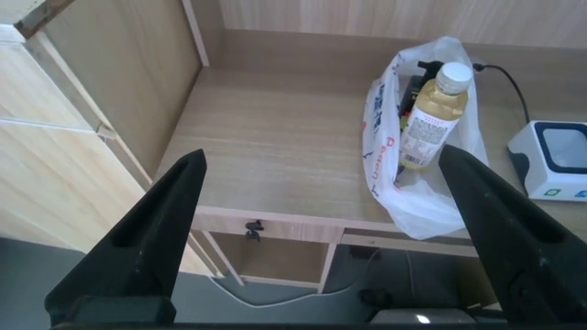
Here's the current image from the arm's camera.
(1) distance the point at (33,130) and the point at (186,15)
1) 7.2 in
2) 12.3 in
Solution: 2)
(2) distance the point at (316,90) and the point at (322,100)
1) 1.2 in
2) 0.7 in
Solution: 1)
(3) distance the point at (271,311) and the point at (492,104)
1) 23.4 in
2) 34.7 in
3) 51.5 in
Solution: 2)
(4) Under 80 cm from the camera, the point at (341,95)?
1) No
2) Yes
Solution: 2)
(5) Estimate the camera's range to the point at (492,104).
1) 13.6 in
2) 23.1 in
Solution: 2)
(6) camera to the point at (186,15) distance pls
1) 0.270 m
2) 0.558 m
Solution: 2)
